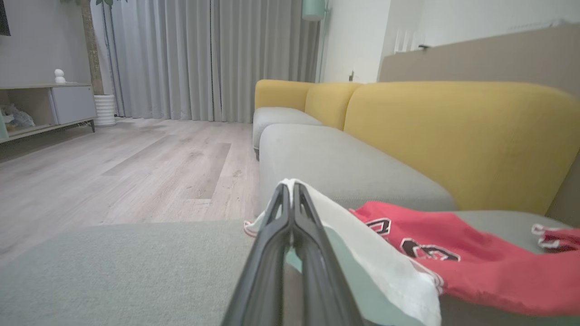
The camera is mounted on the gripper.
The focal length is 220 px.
The spot at pixel <381, 150> is at a depth of 1132 millimeters.
Measured from the camera, the spot at pixel <189, 203> sits behind the spot at pixel <489, 170> by 508 millimeters.
Taking depth into account, the spot at pixel <189, 203> and the spot at pixel <489, 170> are 1214 millimeters apart.
Weighing the spot at pixel <321, 157> against the spot at pixel <140, 58> for camera distance, the nearer is the spot at pixel <321, 157>.
The spot at pixel <158, 40> sits 2962 millimeters from the camera.
Measured from the camera, the spot at pixel <453, 281> is 180 millimeters away.
